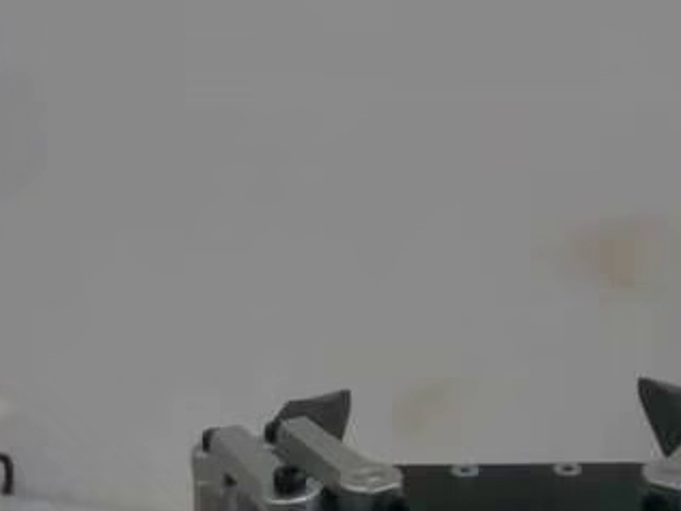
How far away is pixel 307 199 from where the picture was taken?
0.664m

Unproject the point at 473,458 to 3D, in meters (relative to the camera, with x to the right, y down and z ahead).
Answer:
(0.126, 0.191, 0.669)

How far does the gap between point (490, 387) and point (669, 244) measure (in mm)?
213

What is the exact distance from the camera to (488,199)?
0.640 m

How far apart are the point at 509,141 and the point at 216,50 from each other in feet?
0.904

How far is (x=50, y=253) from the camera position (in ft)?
2.333

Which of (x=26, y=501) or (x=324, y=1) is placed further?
(x=26, y=501)

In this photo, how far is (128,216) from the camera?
70.1cm

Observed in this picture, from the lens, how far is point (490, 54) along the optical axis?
0.627 metres

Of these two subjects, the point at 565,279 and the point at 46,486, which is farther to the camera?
the point at 46,486

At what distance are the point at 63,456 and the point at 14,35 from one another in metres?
0.385

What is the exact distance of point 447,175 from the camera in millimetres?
643

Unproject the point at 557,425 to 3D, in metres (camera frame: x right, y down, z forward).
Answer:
(0.204, 0.161, 0.653)

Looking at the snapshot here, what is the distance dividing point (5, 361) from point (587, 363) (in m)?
0.535

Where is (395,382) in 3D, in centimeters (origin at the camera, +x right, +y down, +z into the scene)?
(5.3, 11.8, 67.0)

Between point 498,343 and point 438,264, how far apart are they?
0.093m

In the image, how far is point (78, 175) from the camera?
0.705m

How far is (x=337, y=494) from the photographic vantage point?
15.6 cm

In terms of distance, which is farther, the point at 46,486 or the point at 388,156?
the point at 46,486

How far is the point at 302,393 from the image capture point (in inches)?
26.85

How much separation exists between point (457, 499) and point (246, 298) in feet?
1.765
